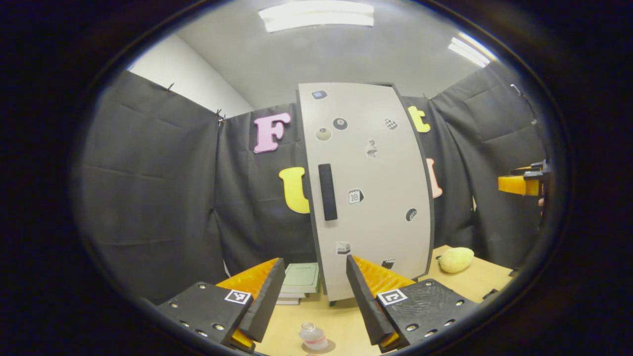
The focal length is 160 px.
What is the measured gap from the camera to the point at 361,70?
1810 millimetres

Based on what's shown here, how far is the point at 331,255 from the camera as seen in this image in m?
0.416

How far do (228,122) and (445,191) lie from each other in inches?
73.69

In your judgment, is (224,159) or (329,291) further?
(224,159)

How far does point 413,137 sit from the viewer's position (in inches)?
15.71

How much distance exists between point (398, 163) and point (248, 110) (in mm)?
2893

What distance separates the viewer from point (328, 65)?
1748mm

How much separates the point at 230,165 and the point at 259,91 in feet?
6.730

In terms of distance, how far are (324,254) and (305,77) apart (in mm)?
2657

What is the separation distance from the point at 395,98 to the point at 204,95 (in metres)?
2.017

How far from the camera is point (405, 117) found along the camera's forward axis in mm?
409

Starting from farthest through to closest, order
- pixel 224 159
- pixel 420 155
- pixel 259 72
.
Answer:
pixel 259 72, pixel 224 159, pixel 420 155

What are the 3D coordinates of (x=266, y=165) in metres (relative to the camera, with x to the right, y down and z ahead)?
(-0.337, -0.108, 1.043)

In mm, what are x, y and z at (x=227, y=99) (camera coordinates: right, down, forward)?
(-1321, -1364, 1791)

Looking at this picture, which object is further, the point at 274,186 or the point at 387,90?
the point at 274,186

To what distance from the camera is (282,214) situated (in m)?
0.951

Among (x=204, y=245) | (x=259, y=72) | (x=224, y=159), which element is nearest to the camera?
(x=204, y=245)

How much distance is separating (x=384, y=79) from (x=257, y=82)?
2108 mm

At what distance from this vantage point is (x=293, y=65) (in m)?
1.725

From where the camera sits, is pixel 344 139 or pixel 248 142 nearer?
pixel 344 139

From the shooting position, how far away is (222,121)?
1.197 metres

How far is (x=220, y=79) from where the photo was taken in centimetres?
156.7

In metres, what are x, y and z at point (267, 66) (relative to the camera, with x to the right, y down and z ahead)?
(-0.716, -1.902, 1.663)
